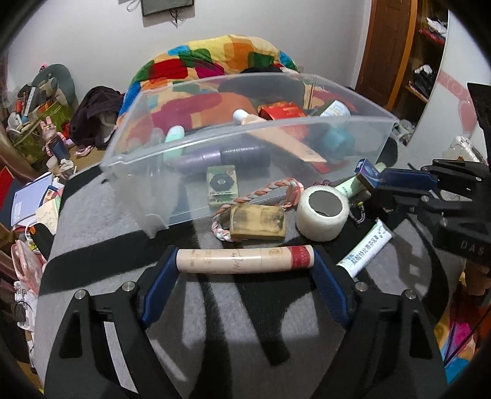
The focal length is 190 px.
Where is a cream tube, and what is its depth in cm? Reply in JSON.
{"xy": [245, 260], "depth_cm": 10.3}
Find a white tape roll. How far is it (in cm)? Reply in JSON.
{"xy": [322, 213], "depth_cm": 12.4}
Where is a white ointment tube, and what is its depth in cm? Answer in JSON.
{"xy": [365, 245], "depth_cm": 11.2}
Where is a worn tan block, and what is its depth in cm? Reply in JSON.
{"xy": [257, 222], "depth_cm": 12.9}
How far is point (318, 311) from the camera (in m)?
0.097
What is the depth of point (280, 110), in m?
0.228
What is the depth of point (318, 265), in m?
0.097
